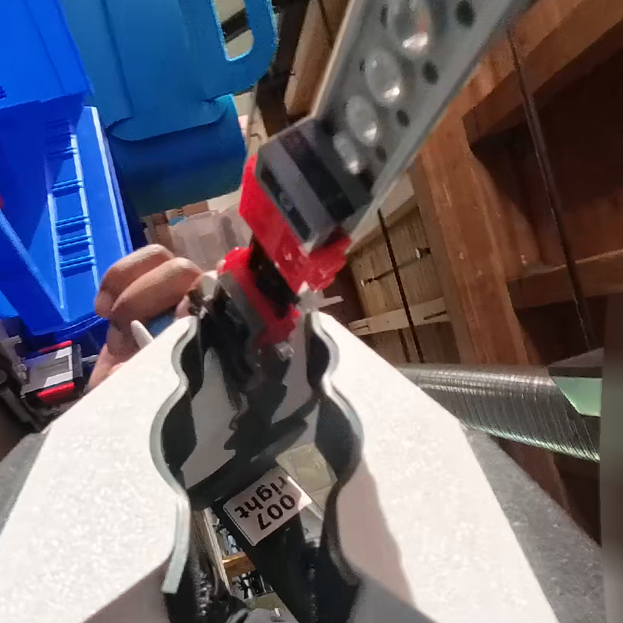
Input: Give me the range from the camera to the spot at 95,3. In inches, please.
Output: 25.8 in
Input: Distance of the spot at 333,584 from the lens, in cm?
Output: 7.1 cm
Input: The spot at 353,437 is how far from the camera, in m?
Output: 0.094 m
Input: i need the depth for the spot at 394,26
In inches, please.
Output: 3.3 in
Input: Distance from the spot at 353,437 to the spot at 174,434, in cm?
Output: 3.3 cm
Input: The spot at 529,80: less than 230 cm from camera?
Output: Nope
